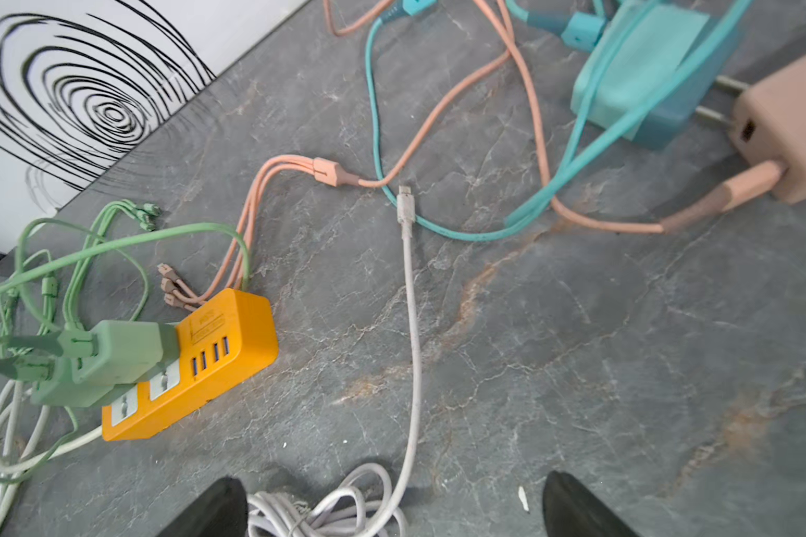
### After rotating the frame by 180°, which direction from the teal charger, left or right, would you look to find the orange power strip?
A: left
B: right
B: right

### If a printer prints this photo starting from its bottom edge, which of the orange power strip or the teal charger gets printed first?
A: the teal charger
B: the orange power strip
B: the orange power strip

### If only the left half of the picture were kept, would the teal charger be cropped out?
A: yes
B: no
A: yes

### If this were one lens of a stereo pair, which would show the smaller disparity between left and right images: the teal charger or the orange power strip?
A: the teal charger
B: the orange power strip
B: the orange power strip

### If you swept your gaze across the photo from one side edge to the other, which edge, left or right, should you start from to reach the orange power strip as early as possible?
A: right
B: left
B: left

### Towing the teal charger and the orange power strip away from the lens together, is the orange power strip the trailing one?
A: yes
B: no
B: no

